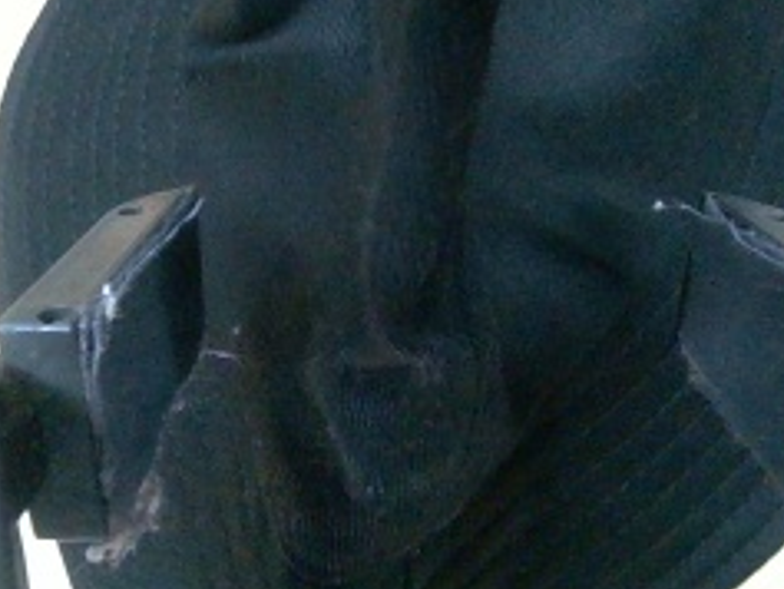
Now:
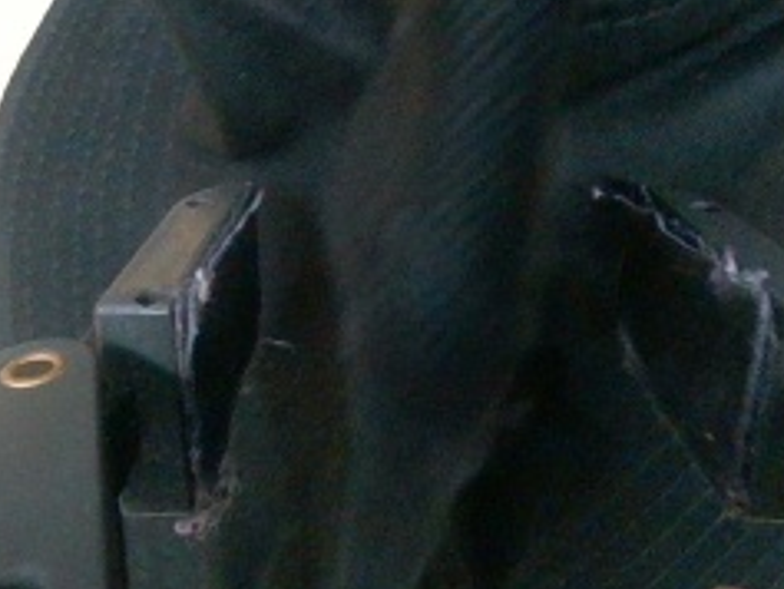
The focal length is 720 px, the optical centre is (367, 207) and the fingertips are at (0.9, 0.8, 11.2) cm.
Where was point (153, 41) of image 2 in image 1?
out of view
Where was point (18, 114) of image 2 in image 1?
[28, 79]
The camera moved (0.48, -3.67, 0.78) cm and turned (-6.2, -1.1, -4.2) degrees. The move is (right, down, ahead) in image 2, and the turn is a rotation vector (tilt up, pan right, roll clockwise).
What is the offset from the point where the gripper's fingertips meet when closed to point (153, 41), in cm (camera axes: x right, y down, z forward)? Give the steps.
In image 1: out of view, so can't triangulate
Estimated depth ≈ 18.6 cm
Right of the camera = (x − centre x) × depth / focal length = (153 − 367) × 18.6 / 720 = -5.5 cm
Down from the camera = (y − centre y) × depth / focal length = (41 − 207) × 18.6 / 720 = -4.3 cm
From the fingertips = (right, down, depth) − fingertips = (-5.5, -4.3, 18.6) − (0.9, 0.8, 11.2) = (-6.4, -5.1, 7.4) cm
Between the fingers? no
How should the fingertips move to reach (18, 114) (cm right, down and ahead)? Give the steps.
In image 1: (28, 79)
Lens distortion: small
Corrected for the turn = (28, 79) rotated by (6.2, 1.1, 4.2) degrees = (49, -26)
Shift in y = -26 − 114 = -140 px
Pixels from centre = -26 − 207 = -233 px
Depth = (focal length × move down − pixels from centre × move ahead) / shift = (720 × (-3.67) − (-233) × 0.78) / (-140) = (-2642.4 − (-181.74)) / (-140) = -2460.66 / (-140) = 17.6 cm
Right of the camera = (x − centre x) × depth / focal length = (18 − 367) × 17.6 / 720 = -8.5 cm
Down from the camera = (y − centre y) × depth / focal length = (114 − 207) × 17.6 / 720 = -2.3 cm
From the fingertips = (right, down, depth) − fingertips = (-8.5, -2.3, 17.6) − (0.9, 0.8, 11.2) = (-9.4, -3.1, 6.4) cm
Between the fingers? no
